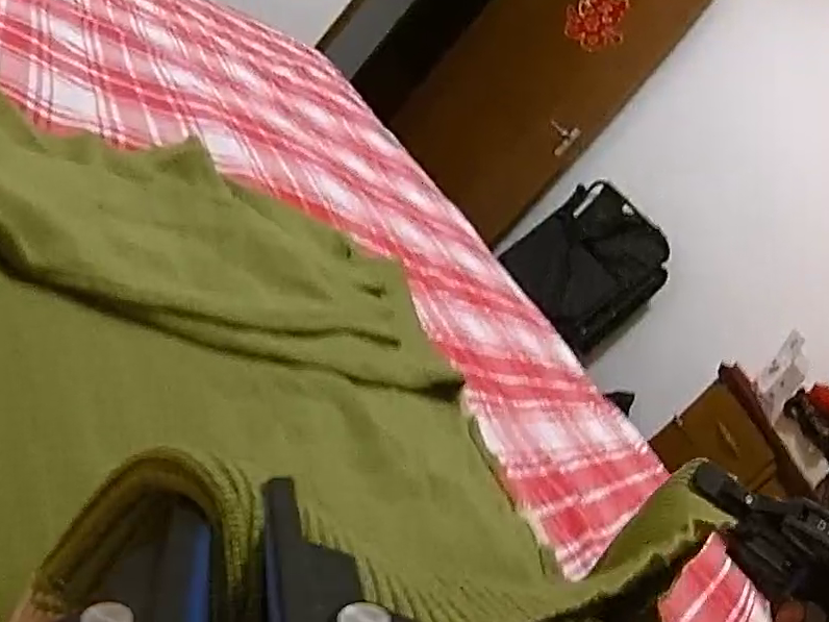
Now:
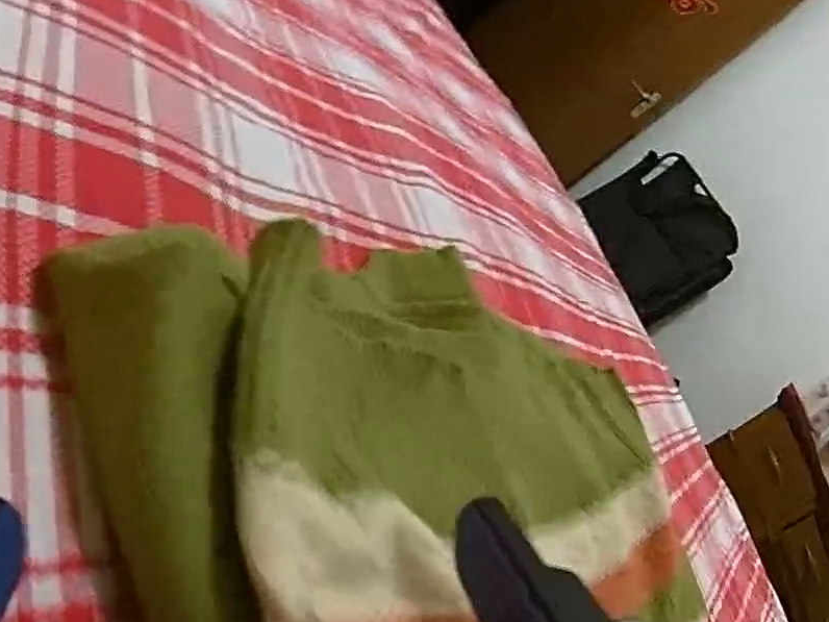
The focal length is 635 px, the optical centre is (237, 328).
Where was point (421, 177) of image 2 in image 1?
[212, 127]
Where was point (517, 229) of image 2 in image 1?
[325, 177]
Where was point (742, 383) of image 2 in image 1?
[689, 378]
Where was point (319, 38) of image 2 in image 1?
[157, 62]
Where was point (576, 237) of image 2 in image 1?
[434, 215]
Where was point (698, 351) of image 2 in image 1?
[646, 360]
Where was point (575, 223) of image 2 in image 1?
[440, 209]
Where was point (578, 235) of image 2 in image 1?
[438, 216]
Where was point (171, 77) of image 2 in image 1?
[17, 60]
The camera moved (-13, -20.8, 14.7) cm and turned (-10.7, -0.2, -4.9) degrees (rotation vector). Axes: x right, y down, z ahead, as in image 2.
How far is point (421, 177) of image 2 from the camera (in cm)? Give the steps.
In image 1: (212, 127)
Lens distortion: too large to triangulate
Estimated depth: about 43.1 cm
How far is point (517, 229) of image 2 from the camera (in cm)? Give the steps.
In image 1: (325, 177)
Lens distortion: too large to triangulate
Estimated depth: about 54.1 cm
